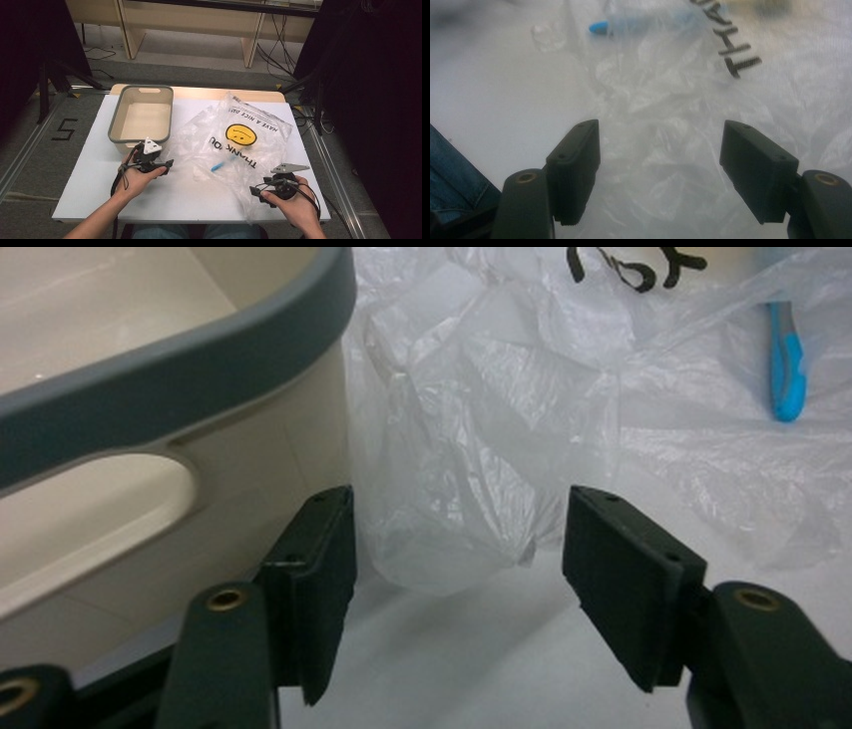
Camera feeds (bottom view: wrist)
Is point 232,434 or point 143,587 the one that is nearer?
point 232,434

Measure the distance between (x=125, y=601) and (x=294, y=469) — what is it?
2.10 inches

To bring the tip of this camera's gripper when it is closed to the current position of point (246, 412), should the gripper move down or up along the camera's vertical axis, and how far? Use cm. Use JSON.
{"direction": "up", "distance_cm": 2.3}

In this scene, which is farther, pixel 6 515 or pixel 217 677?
pixel 6 515

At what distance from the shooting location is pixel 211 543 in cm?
11.3

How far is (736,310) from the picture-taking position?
21.6cm

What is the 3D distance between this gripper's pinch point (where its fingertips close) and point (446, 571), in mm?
24

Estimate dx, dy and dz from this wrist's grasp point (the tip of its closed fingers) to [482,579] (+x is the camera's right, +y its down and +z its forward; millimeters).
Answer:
(9, 21, 25)

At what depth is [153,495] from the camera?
0.156 m

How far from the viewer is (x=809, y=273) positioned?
8.97 inches

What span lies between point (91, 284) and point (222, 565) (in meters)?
0.188

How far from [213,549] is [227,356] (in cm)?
6.2

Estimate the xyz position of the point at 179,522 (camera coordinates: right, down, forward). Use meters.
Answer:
(-0.055, 0.008, 0.097)

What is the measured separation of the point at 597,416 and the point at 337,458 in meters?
0.106

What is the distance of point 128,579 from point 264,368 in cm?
6.4

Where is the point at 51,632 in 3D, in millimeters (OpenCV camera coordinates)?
(-85, 32, 98)

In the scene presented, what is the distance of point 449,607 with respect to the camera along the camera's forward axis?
138mm

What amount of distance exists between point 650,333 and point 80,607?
0.237m

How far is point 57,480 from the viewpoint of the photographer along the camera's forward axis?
15.8 cm

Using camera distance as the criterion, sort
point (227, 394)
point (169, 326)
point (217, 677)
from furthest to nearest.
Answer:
point (169, 326)
point (227, 394)
point (217, 677)

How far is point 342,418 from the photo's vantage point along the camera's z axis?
0.397 ft

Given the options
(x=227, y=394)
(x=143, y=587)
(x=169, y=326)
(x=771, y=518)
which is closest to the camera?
(x=227, y=394)

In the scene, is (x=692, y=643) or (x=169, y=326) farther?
(x=169, y=326)

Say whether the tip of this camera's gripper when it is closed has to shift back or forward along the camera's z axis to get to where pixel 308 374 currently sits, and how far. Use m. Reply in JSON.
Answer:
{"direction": "back", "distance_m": 0.022}

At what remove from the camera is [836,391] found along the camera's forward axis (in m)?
0.190

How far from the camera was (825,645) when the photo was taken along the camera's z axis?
0.056 metres

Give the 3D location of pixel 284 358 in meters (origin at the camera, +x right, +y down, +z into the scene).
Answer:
(-0.026, -0.024, 0.080)
